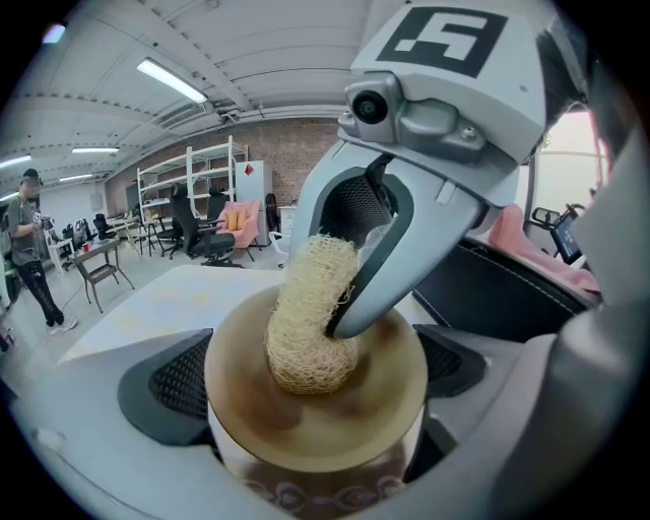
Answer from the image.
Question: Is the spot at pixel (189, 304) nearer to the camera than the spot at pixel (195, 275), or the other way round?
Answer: Looks like the spot at pixel (189, 304).

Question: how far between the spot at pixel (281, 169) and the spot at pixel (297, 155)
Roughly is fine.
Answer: Looks like 0.4 m.

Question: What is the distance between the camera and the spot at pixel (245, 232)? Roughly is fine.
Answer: About 2.0 m from the camera.

